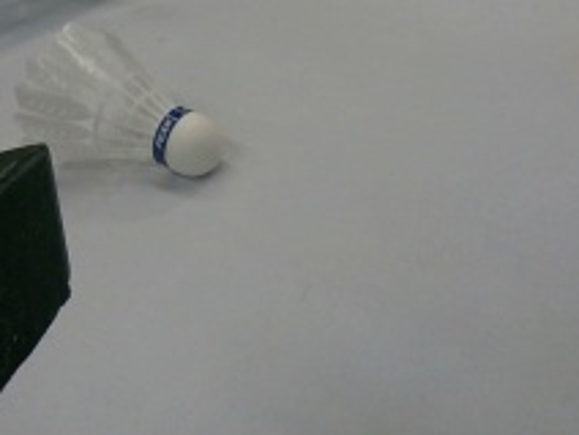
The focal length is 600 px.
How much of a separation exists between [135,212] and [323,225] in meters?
0.078

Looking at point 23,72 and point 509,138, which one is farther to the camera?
point 23,72

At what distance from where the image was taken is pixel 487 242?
7.60 inches

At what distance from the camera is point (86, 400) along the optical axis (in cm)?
17.5

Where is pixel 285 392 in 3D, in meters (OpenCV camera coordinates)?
(-0.001, 0.047, 0.165)

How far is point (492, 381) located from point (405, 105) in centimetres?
14.6

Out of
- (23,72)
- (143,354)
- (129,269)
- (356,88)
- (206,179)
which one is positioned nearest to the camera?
(143,354)

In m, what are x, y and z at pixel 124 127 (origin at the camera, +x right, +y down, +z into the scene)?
(-0.067, -0.037, 0.242)

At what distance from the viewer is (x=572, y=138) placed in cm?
22.7

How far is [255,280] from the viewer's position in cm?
20.0

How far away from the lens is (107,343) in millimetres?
190

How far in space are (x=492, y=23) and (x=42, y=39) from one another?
302 mm

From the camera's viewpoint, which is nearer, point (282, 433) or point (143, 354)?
point (282, 433)

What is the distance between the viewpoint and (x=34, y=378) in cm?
18.5

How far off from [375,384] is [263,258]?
0.207 ft

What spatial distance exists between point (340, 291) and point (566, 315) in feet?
0.217

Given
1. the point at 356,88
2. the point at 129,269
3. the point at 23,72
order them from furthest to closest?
the point at 23,72, the point at 356,88, the point at 129,269

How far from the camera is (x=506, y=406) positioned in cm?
14.9

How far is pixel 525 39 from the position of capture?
0.295m

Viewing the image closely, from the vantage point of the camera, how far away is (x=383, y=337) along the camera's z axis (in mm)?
172

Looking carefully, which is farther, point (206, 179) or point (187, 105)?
point (187, 105)

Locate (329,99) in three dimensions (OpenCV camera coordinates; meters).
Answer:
(0.019, -0.057, 0.282)

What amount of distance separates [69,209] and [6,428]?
10.0 centimetres
